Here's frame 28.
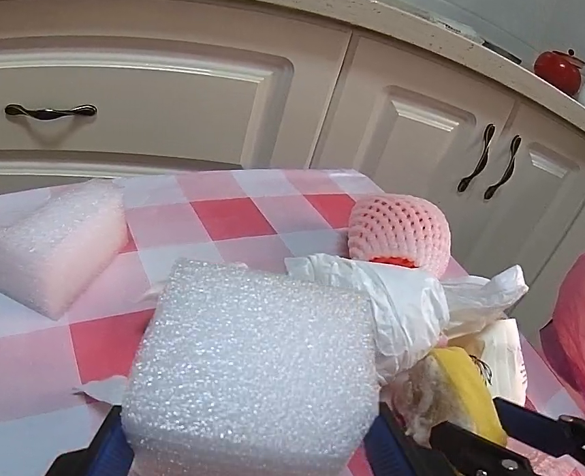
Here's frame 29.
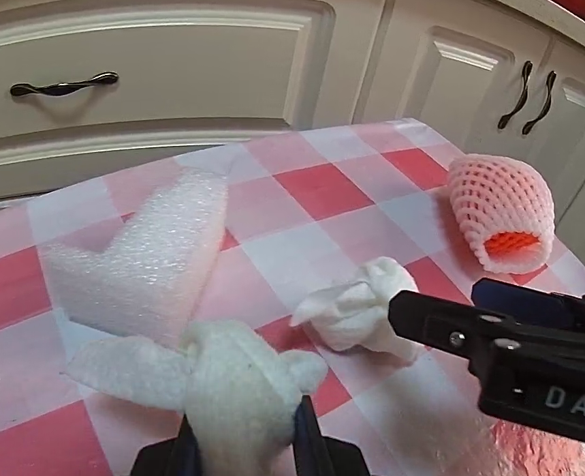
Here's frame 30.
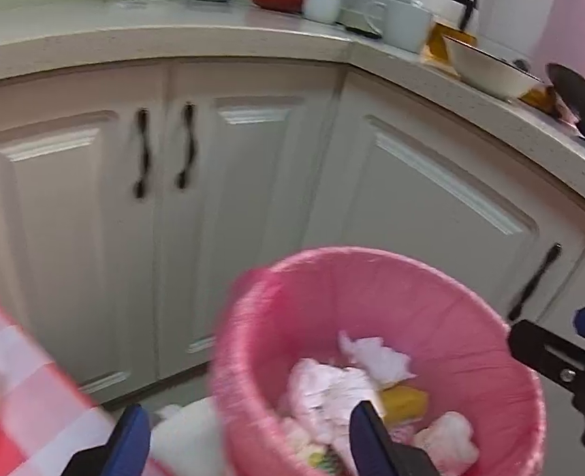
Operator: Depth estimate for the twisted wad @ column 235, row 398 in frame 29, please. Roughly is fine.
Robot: Approx. 104 mm
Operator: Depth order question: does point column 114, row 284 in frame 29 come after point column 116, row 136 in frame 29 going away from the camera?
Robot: No
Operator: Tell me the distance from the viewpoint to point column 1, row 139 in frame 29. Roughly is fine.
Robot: Approx. 430 mm
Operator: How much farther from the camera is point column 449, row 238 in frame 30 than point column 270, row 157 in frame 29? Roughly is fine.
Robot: 252 mm
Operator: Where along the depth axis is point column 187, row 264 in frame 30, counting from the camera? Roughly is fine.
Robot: Approx. 699 mm
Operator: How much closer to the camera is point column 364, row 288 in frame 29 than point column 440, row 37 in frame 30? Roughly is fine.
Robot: 520 mm
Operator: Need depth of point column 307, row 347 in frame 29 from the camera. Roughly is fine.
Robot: Approx. 209 mm
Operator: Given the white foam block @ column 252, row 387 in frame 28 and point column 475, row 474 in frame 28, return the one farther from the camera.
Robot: Point column 475, row 474 in frame 28
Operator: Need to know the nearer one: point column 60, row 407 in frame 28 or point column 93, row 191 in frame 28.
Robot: Point column 60, row 407 in frame 28
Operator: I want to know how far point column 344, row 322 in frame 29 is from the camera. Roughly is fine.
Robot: Approx. 191 mm
